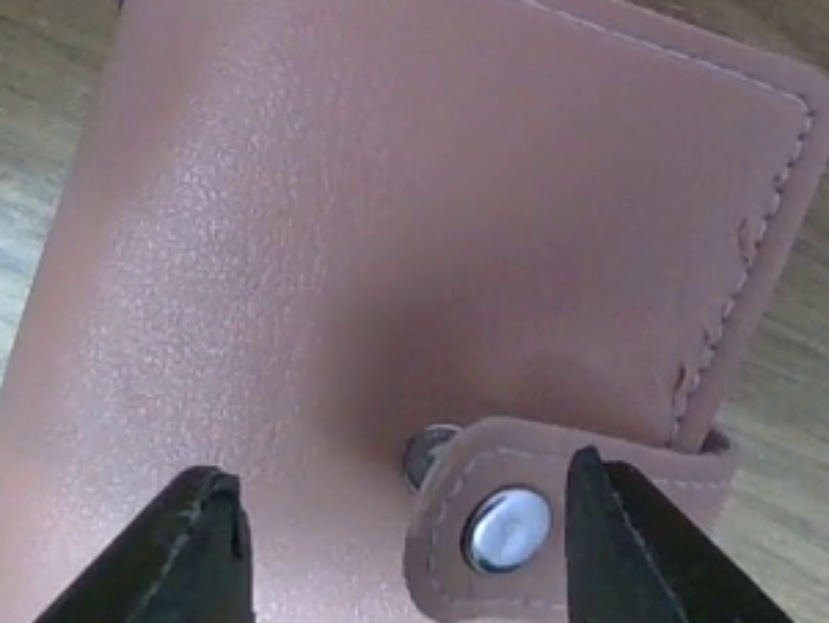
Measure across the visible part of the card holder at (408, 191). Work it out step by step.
Physical span ≈ 8.0 cm
Opposite edges: (40, 272), (722, 500)
Span in the image = √((722 − 40)² + (500 − 272)²) = 719 px
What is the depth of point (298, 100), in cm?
10.8
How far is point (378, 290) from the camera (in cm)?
11.1
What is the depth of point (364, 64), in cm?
10.7
